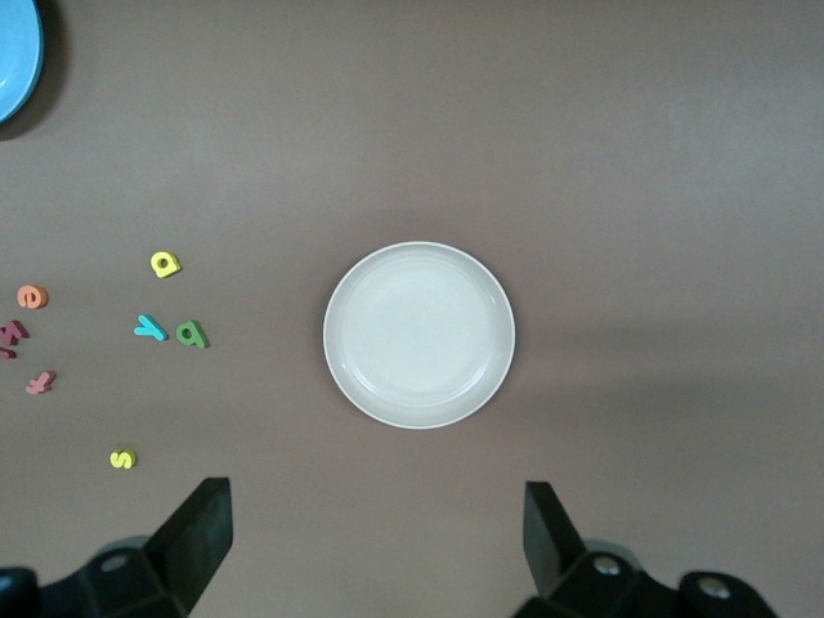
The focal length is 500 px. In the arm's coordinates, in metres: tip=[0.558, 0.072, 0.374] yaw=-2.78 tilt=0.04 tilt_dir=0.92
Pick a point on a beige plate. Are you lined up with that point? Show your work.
Beige plate: pixel (420, 332)
Spot straight below the gripper: (414, 318)
Offset right in the image ~ 0.006 m
Offset up in the image ~ -0.015 m
Image right, in the arm's axes = (cos(yaw), sin(yaw)) = (cos(-2.78), sin(-2.78)) = (-0.935, -0.354)
Image up, in the arm's axes = (-sin(yaw), cos(yaw)) = (0.354, -0.935)
Move = offset right * image right + offset up * image up = 0.006 * (-0.935, -0.354) + (-0.015) * (0.354, -0.935) = (-0.011, 0.012) m
Goal = tip + move = (0.558, 0.072) + (-0.011, 0.012) = (0.547, 0.084) m
Distance to move = sqrt((-0.011)**2 + 0.012**2) = 0.016 m
Lined up (within 0.02 m)? 0.016 < 0.02, so yes
